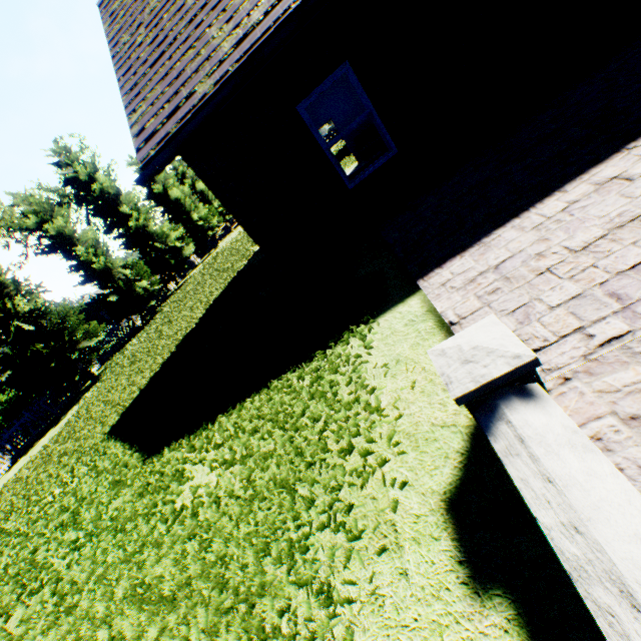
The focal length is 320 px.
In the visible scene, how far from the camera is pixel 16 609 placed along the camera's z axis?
13.9ft

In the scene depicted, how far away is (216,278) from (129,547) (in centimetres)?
1314

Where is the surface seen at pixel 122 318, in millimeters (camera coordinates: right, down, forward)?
(-14311, -109, 23188)

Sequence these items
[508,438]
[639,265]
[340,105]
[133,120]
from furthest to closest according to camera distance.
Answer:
[340,105] > [133,120] > [639,265] > [508,438]

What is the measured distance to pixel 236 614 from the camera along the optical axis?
91.0 inches

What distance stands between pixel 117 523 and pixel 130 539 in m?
0.64

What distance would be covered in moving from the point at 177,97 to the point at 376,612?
7.10 m

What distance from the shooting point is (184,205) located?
36.2 metres

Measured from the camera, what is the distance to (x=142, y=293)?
74.9ft

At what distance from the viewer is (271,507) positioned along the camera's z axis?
9.35 ft

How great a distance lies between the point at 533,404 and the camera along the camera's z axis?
5.15 ft

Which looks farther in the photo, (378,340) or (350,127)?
(350,127)

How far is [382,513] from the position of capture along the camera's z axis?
86.8 inches

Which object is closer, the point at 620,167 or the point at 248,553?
the point at 248,553

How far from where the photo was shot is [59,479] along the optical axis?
733 centimetres

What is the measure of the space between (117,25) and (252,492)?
34.2 ft

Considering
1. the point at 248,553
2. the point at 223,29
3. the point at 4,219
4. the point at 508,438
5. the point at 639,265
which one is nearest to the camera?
the point at 508,438

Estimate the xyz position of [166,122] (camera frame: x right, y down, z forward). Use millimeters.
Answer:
(-2605, -3351, 5430)

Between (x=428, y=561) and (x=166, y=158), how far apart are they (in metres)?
6.21

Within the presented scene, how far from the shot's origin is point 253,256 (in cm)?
1382

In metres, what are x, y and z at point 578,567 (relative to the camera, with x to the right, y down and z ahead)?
(0.89, 0.85, 1.10)

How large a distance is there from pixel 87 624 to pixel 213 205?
163 feet

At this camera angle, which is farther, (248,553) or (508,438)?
(248,553)
